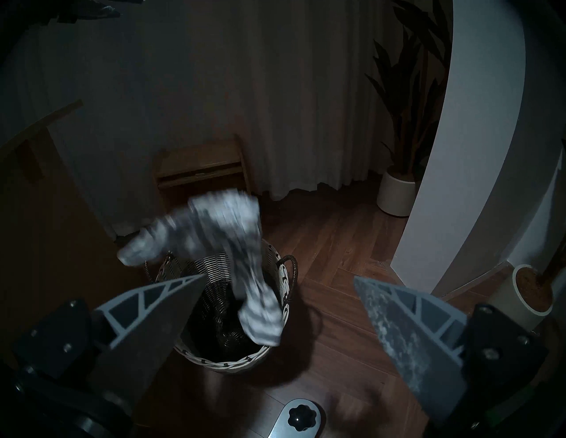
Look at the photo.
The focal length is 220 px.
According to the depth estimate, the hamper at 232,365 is 38.9 cm from the camera.
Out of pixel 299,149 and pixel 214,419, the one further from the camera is pixel 299,149.
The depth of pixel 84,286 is 40.6 cm.
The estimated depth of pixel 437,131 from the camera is 50.9 cm.
